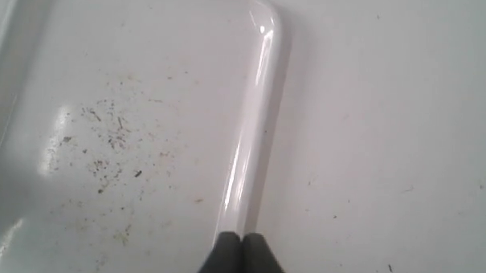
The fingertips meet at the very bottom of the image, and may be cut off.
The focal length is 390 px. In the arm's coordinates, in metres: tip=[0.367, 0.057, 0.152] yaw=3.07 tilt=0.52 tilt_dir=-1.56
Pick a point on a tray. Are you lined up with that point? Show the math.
Tray: at (127, 92)
Spot straight below the gripper: (245, 243)
Gap right in the image ≈ -0.086 m
Gap up in the image ≈ 0.103 m
Image right, in the arm's axes = (cos(yaw), sin(yaw)) = (cos(3.07), sin(3.07)) = (-0.997, 0.072)
Image up, in the arm's axes = (-sin(yaw), cos(yaw)) = (-0.072, -0.997)
Move = gap right × image right + gap up × image up = -0.086 × (-0.997, 0.072) + 0.103 × (-0.072, -0.997) = (0.078, -0.109) m
New position = tip + move = (0.367, 0.057) + (0.078, -0.109) = (0.445, -0.052) m
Distance to move = √(0.078² + (-0.109)²) = 0.134 m
Lined up (within 0.02 m)? 0.134 ≥ 0.02, so no
